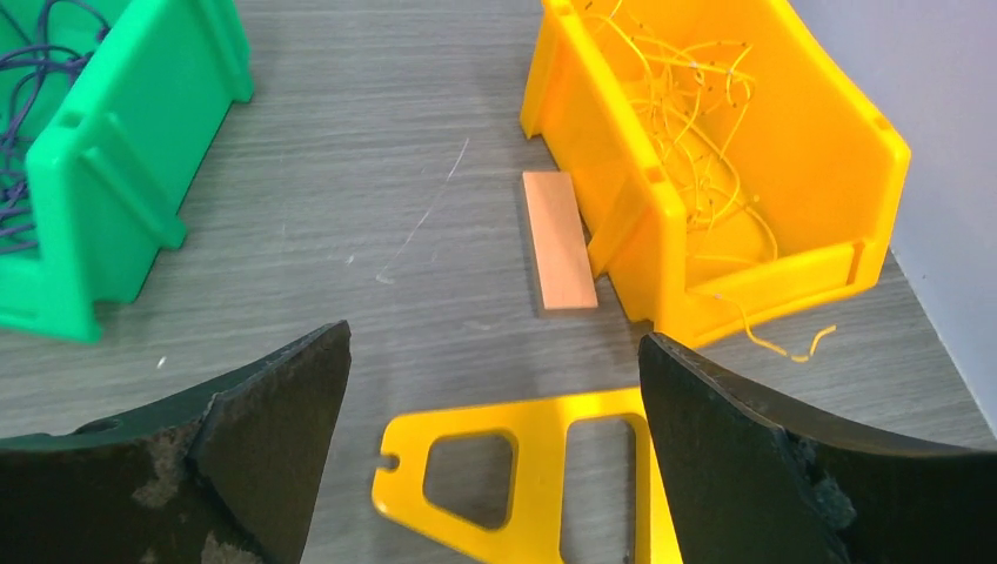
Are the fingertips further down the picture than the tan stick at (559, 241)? Yes.
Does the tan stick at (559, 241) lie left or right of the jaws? Right.
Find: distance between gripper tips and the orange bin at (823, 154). ~189 millimetres.
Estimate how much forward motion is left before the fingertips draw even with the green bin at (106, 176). ~54 millimetres.
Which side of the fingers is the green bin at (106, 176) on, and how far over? Left by 131 millimetres.
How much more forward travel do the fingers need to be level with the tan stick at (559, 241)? ~88 millimetres.
